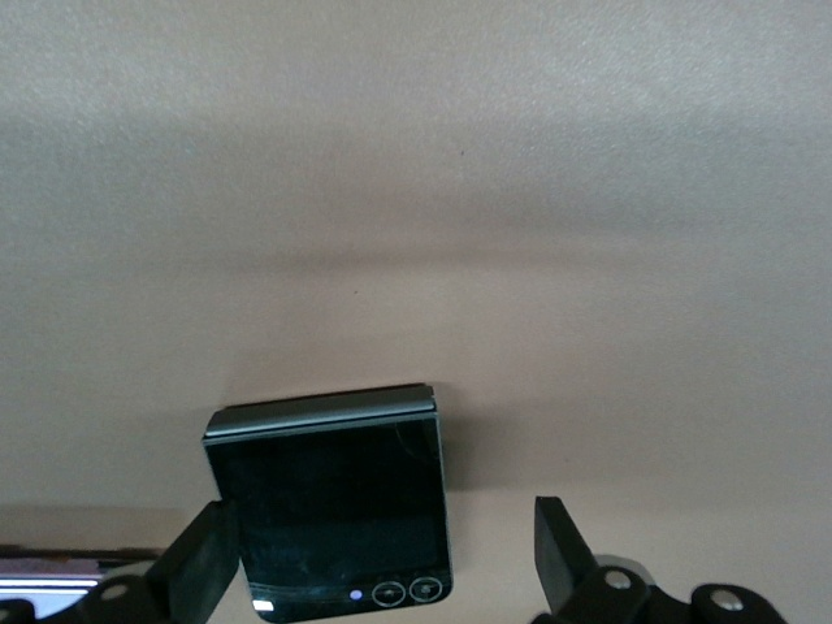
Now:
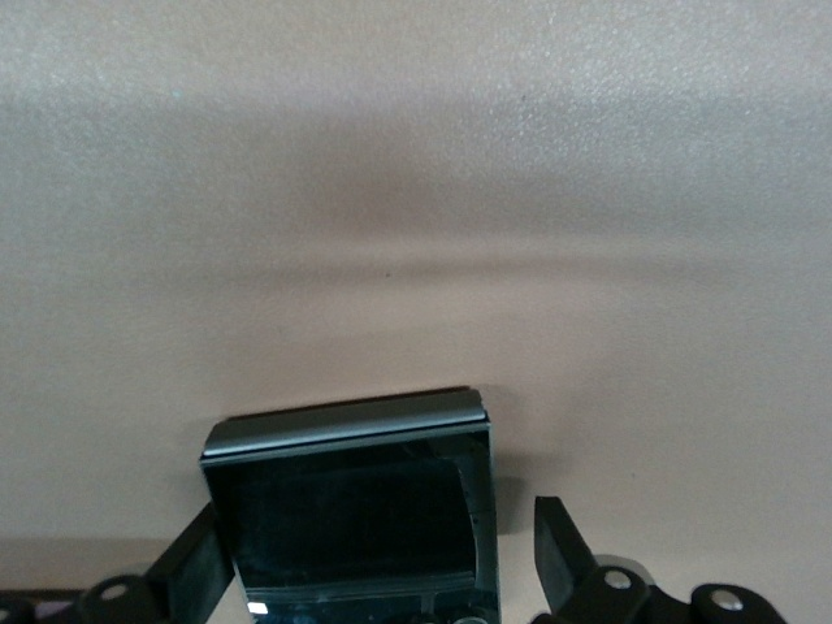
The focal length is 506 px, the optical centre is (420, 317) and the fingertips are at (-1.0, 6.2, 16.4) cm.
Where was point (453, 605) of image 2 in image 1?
[412, 567]
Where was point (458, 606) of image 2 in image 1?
[416, 568]
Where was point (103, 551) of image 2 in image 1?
[115, 516]
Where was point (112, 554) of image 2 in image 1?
[123, 518]
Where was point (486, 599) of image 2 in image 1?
[440, 562]
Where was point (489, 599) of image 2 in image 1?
[442, 562]
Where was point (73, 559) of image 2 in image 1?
[89, 523]
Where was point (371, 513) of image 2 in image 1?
[343, 485]
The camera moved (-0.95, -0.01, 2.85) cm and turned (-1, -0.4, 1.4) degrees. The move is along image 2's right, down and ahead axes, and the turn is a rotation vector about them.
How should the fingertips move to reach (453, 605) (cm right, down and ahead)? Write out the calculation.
In image 1: (412, 567)
Lens distortion: small
Without the rotation = (412, 567) rotated by (1, 0.4, -1.4) degrees = (422, 556)
Disparity in y = 556 − 605 = -49 px
Pixels from centre = 556 − 317 = 239 px
Depth = (focal length × move down − pixels from centre × move ahead) / disparity = (506 × (-0.01) − 239 × 2.85) / (-49) = (-5.06 − 681.15) / (-49) = -686.21 / (-49) = 14.0 cm
Right of the camera = (x − centre x) × depth / focal length = (453 − 420) × 14.0 / 506 = 0.9 cm
Down from the camera = (y − centre y) × depth / focal length = (605 − 317) × 14.0 / 506 = 8.0 cm
From the fingertips = (right, down, depth) − fingertips = (0.9, 8.0, 14.0) − (-1.0, 6.2, 16.4) = (1.9, 1.8, -2.4) cm
Between the fingers? maybe
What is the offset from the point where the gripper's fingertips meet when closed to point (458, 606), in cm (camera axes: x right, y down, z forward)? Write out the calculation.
In image 1: (416, 568)
Lens distortion: small
Without the rotation = (416, 568) rotated by (1, 0.4, -1.4) degrees = (426, 557)
Disparity in y = 557 − 606 = -49 px
Pixels from centre = 557 − 317 = 240 px
Depth = (focal length × move down − pixels from centre × move ahead) / disparity = (506 × (-0.01) − 240 × 2.85) / (-49) = (-5.06 − 684) / (-49) = -689.06 / (-49) = 14.1 cm
Right of the camera = (x − centre x) × depth / focal length = (458 − 420) × 14.1 / 506 = 1.1 cm
Down from the camera = (y − centre y) × depth / focal length = (606 − 317) × 14.1 / 506 = 8.1 cm
From the fingertips = (right, down, depth) − fingertips = (1.1, 8.1, 14.1) − (-1.0, 6.2, 16.4) = (2.1, 1.9, -2.3) cm
Between the fingers? maybe
